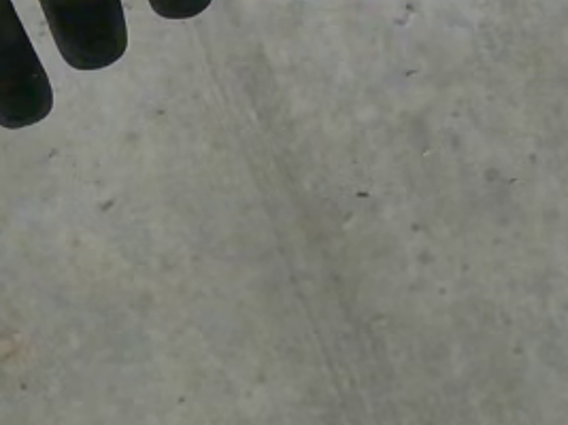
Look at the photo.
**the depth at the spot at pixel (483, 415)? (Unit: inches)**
Close to 28.9 in.

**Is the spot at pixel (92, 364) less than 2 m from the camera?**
yes

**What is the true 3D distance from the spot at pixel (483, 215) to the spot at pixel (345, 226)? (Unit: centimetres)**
13.4 cm

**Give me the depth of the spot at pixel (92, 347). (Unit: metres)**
Depth: 0.679 m.

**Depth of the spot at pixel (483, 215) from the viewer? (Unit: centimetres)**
Its depth is about 77.1 cm.

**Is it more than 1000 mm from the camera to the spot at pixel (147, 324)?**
no

